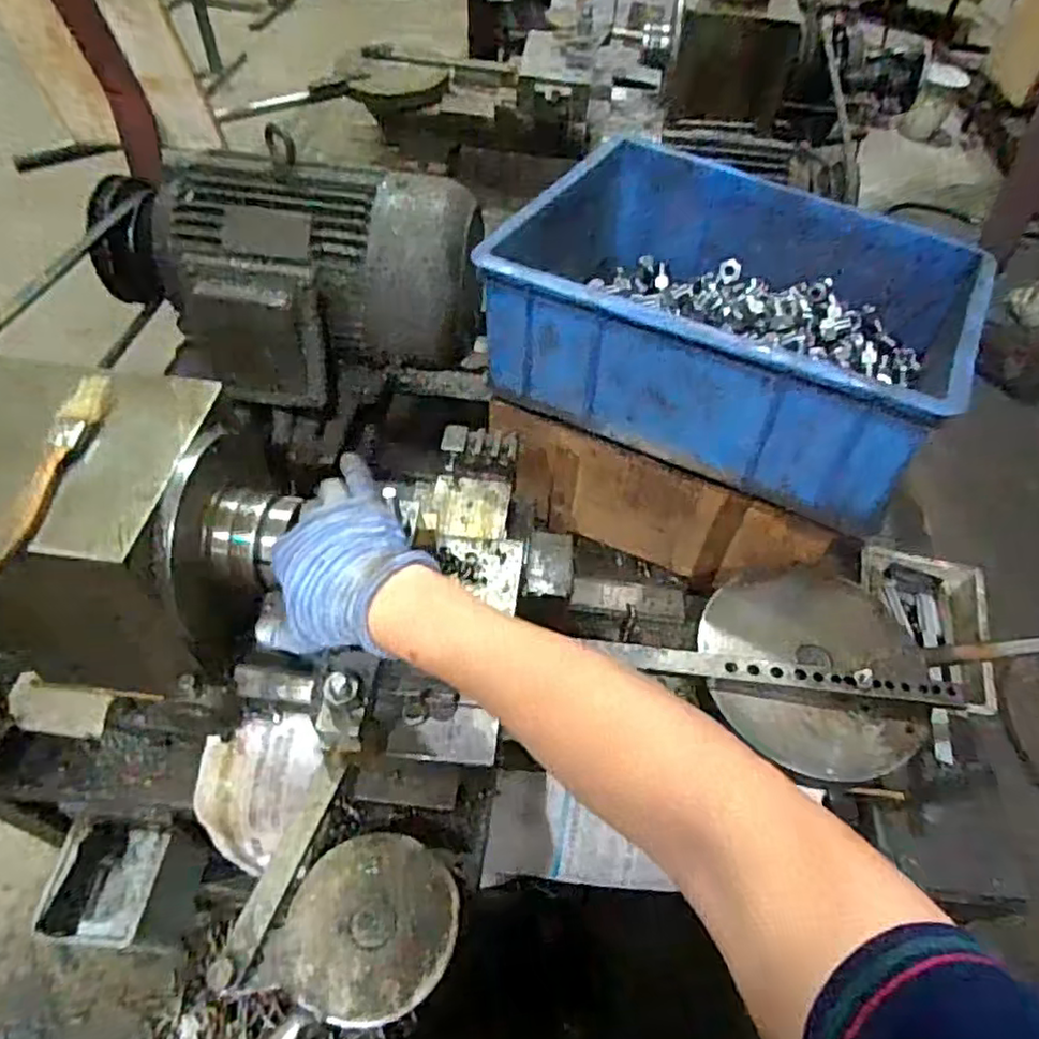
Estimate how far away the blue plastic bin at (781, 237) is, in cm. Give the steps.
Endpoints: (500, 226), (967, 409)
Actual size ≈ 47.4 cm
Apparent size = √((967 − 500)² + (409 − 226)²) = 502 px
Focal length ≈ 700 px
Distance = focal length × actual size / apparent size = 700 × 47.4 / 502 = 66.1 cm
